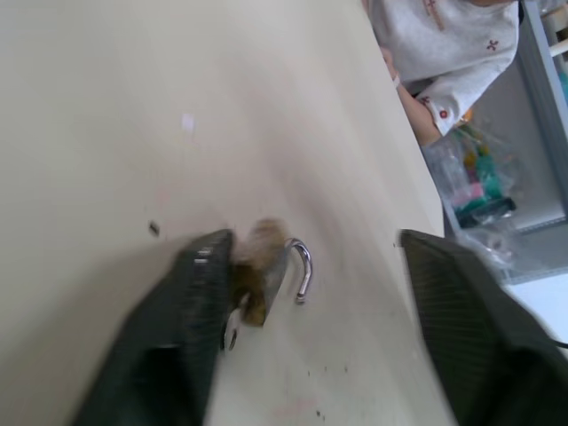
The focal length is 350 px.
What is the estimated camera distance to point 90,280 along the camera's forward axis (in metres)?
0.07

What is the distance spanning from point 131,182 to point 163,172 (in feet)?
0.04

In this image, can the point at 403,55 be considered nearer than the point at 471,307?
No

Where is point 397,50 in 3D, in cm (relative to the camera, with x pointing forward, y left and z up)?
(86.3, -28.3, 41.4)

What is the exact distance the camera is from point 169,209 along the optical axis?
0.300 feet

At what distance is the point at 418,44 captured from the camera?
2.787 feet

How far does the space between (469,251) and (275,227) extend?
6.5cm

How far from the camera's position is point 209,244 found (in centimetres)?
9.1

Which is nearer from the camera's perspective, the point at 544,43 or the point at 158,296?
the point at 158,296

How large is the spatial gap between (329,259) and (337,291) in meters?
0.01

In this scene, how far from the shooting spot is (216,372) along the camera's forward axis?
0.08m

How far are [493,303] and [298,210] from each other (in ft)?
0.31

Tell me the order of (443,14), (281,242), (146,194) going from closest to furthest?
1. (146,194)
2. (281,242)
3. (443,14)

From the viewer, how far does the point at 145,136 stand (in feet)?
0.31

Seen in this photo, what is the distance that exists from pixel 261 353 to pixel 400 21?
3.087 ft

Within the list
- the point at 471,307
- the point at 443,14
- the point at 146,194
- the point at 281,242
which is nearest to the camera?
the point at 471,307

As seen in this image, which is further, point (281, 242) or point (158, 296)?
point (281, 242)

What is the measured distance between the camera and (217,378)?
81mm

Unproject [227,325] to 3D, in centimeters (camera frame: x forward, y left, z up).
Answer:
(9.1, 1.5, -2.9)

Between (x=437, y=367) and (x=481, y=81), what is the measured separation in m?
0.99

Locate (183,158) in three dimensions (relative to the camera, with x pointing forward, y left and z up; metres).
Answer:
(0.104, 0.030, 0.017)

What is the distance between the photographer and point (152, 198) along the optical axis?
0.09m

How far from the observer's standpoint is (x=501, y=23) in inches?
31.63
